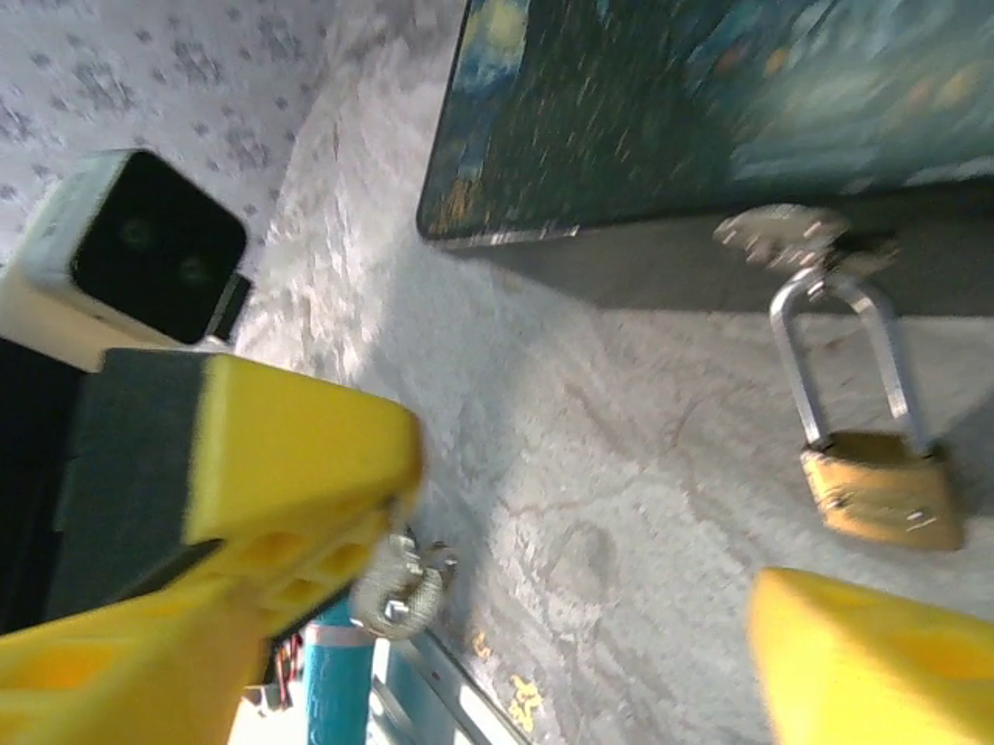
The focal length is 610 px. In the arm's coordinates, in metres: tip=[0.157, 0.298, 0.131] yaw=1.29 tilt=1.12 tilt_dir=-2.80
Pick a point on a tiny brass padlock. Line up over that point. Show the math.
Tiny brass padlock: at (878, 486)
Going straight down, the gripper lands at: (834, 602)
Offset right in the picture: about 0.024 m
Offset up in the picture: about 0.024 m
Picture right, in the arm's axes = (cos(yaw), sin(yaw)) = (cos(1.29), sin(1.29)) = (0.277, 0.961)
Picture up, in the arm's axes = (-sin(yaw), cos(yaw)) = (-0.961, 0.277)
Move = offset right * picture right + offset up * picture up = 0.024 * (0.277, 0.961) + 0.024 * (-0.961, 0.277) = (-0.016, 0.030) m
Target = tip + move = (0.157, 0.298) + (-0.016, 0.030) = (0.141, 0.328) m
Distance to move = sqrt((-0.016)^2 + 0.030^2) = 0.034 m
Lined up before moving (within 0.02 m)? 0.034 >= 0.02, so no
